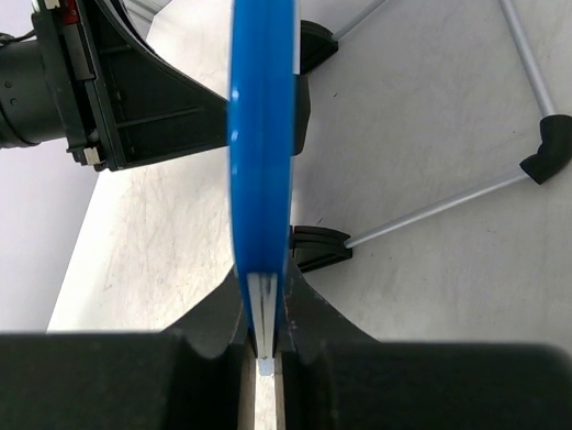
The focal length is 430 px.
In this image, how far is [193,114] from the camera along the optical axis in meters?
0.236

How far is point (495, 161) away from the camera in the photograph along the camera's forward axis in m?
0.177

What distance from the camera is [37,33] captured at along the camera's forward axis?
0.203 m

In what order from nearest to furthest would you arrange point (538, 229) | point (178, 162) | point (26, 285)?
1. point (538, 229)
2. point (178, 162)
3. point (26, 285)

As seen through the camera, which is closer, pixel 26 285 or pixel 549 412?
pixel 549 412

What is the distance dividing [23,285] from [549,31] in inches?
32.34

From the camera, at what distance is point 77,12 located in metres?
0.210

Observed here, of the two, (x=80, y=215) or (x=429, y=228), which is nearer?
(x=429, y=228)

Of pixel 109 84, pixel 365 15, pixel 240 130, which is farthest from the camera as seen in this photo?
pixel 365 15

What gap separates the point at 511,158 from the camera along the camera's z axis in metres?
0.172

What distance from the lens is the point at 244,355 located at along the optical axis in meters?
0.066

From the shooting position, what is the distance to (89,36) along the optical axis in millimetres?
208

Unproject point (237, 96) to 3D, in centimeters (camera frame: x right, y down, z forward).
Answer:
(-0.7, -1.7, 6.1)

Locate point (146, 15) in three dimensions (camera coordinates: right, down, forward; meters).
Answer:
(-0.267, -0.380, 0.799)

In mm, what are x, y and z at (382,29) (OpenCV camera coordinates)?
(58, -111, 257)

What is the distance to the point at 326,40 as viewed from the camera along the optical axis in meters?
0.279

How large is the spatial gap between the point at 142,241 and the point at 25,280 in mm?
403

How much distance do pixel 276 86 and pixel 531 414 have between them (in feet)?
0.156

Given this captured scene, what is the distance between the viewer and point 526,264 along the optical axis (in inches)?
6.16

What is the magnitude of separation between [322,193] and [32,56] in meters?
0.174

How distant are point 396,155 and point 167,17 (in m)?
0.627

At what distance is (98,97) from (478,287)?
0.198 metres

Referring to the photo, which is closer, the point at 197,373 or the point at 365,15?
the point at 197,373
